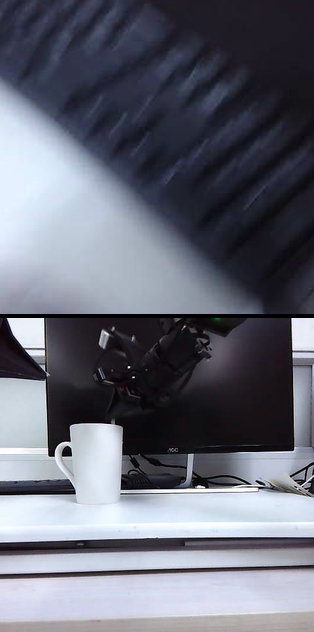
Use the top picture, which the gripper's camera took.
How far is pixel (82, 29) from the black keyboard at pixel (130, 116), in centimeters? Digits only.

8.2

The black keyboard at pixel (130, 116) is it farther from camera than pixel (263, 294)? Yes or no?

yes

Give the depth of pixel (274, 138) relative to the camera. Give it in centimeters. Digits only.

29.7

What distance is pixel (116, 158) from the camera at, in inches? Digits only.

11.2

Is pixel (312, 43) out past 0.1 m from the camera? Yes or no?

yes

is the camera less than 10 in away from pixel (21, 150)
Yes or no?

no

